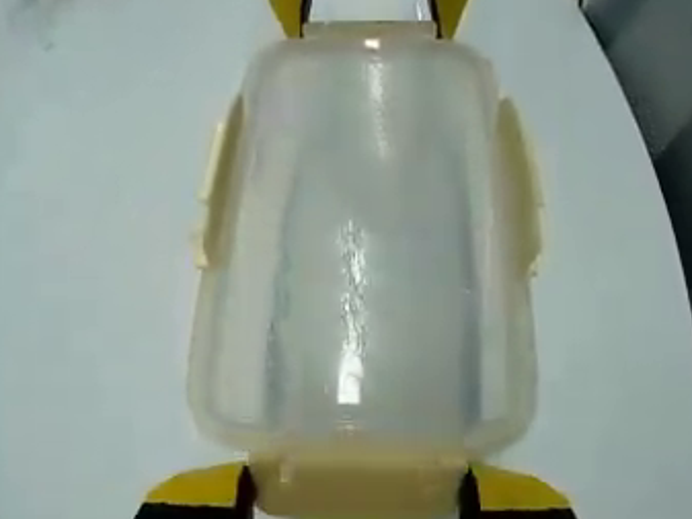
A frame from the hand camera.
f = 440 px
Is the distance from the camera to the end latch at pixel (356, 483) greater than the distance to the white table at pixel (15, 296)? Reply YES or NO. NO
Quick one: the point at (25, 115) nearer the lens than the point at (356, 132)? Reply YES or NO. NO
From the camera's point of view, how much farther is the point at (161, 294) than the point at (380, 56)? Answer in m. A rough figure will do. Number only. 0.07
